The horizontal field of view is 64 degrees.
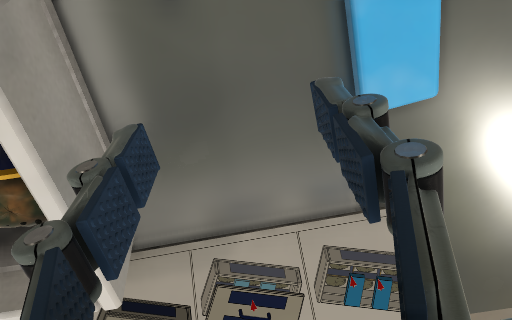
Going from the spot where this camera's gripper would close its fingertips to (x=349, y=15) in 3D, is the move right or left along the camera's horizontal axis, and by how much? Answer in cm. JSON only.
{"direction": "right", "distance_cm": 6.9}

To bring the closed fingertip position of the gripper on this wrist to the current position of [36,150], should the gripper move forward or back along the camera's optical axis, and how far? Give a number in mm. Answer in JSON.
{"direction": "forward", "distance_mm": 30}

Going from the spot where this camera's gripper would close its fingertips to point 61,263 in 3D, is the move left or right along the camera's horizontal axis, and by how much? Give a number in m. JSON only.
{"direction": "left", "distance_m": 0.041}

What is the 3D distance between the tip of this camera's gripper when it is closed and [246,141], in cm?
15.3

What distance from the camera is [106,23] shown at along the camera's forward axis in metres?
0.26

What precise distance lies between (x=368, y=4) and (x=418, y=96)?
0.08 metres

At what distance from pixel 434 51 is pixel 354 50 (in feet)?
0.17

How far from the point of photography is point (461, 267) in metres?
0.46

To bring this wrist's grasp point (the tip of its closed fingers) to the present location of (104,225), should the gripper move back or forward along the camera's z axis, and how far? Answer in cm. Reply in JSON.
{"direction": "back", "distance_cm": 4.1}

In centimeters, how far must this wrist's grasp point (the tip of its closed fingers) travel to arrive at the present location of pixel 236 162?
16.5

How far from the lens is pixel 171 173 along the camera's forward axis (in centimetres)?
33.5

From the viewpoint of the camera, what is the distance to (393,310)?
347 millimetres

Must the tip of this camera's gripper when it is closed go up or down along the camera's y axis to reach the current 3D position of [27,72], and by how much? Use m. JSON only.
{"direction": "up", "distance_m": 0.037}

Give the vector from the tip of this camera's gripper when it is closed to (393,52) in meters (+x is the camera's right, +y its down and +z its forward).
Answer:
(0.100, -0.063, 0.096)

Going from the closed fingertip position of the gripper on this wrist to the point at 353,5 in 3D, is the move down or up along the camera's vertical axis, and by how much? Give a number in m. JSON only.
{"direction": "up", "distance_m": 0.087}

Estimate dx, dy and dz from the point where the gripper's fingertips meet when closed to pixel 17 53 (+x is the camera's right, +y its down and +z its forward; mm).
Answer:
(-104, -45, 26)

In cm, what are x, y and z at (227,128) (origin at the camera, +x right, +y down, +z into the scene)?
(-2.2, -2.4, 31.4)

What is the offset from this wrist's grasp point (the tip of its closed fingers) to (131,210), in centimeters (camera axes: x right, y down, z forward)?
(-3.6, 2.5, -2.0)

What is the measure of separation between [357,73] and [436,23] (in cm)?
5.6

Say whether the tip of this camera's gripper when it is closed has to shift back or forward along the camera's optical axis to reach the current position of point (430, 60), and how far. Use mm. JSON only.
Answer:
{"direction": "forward", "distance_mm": 102}
